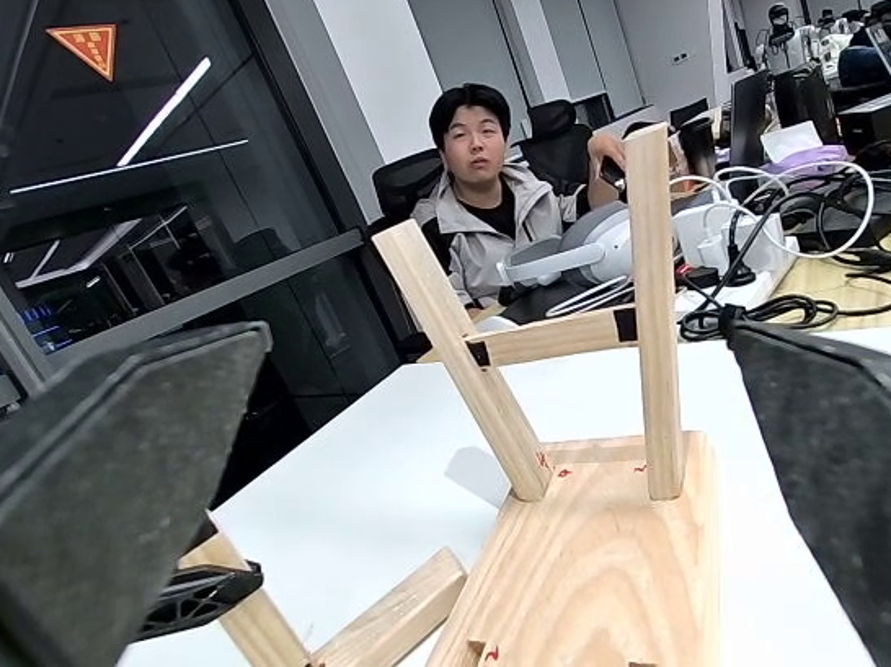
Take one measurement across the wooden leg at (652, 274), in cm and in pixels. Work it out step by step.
Actual size ≈ 21.2 cm
Endpoints: (645, 130), (665, 498)
Size in pixels = √((665 − 645)² + (498 − 130)²) = 369 px
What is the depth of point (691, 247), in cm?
66.3
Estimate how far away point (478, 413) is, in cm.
34.4
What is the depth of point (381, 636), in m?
0.29
